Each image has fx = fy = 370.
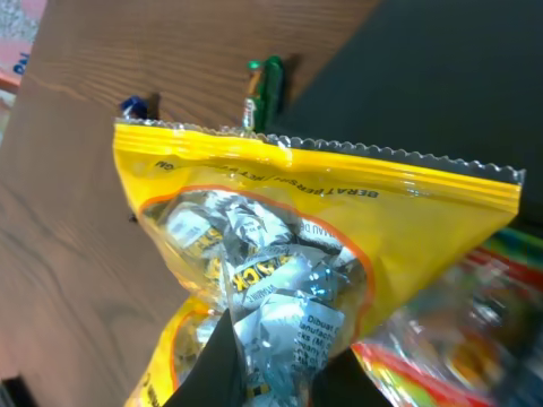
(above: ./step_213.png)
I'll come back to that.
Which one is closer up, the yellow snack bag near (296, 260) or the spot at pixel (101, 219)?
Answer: the yellow snack bag near (296, 260)
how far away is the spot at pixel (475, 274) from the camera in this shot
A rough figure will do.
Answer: 177 millimetres
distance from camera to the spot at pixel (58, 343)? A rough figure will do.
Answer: 454 millimetres
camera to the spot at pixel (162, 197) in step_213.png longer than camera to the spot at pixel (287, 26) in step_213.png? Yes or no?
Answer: no
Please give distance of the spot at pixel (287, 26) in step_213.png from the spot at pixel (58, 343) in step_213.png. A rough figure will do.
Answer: 453 millimetres
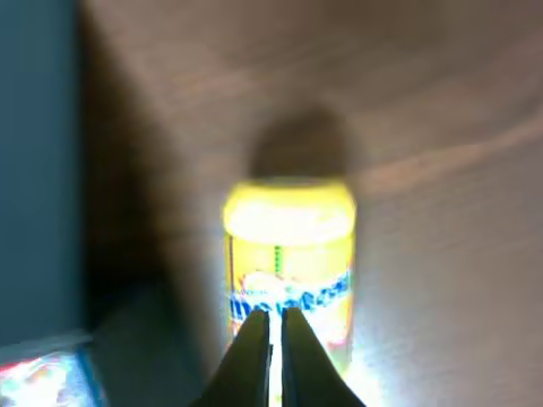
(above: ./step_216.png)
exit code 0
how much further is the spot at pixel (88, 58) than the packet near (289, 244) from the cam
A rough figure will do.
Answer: 51 millimetres
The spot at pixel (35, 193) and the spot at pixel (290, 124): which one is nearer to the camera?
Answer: the spot at pixel (35, 193)
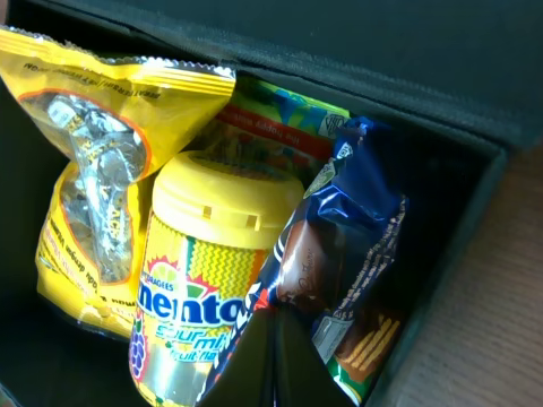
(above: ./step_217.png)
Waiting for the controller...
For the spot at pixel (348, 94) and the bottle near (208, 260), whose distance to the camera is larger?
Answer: the bottle near (208, 260)
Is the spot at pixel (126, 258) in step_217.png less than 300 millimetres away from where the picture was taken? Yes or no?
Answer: yes
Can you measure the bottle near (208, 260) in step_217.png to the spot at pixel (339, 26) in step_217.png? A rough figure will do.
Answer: 76 millimetres
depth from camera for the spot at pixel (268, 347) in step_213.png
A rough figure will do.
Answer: 67 millimetres
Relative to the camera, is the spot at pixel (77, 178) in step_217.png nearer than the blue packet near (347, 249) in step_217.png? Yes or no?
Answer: no
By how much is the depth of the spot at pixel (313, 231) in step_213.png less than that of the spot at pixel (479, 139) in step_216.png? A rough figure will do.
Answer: 102 millimetres
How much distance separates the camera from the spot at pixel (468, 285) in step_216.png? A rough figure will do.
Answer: 195 millimetres
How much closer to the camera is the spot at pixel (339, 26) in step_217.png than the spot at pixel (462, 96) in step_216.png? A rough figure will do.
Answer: 89 millimetres
